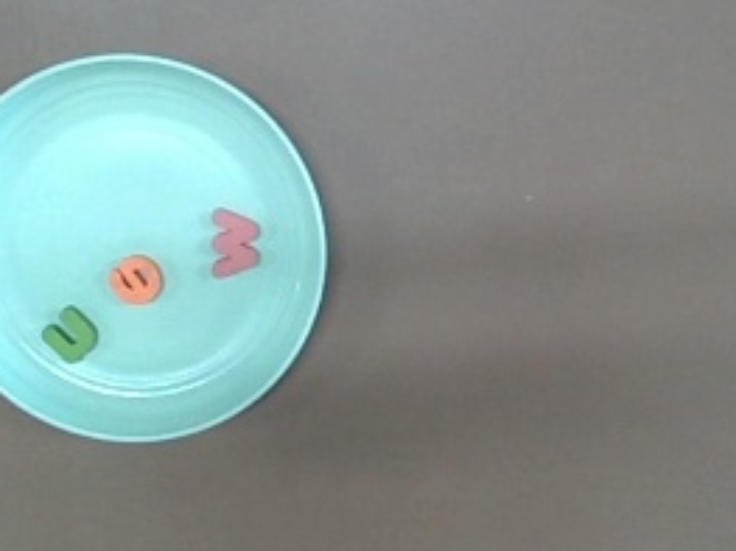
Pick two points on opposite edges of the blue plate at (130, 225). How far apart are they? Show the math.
Actual size ≈ 19.7 cm
Edges: (128, 57), (128, 440)
Size in the image = 440 - 57 = 383 px
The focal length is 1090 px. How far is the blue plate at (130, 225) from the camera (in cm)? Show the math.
Distance from the camera = focal length · actual size / size in the image = 1090 · 19.7 / 383 = 56.1 cm
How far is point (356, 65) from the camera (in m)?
0.55
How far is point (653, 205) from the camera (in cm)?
56.4
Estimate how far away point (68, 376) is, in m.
0.57
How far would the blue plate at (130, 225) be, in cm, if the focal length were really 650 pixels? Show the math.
Distance from the camera = focal length · actual size / size in the image = 650 · 19.7 / 383 = 33.4 cm
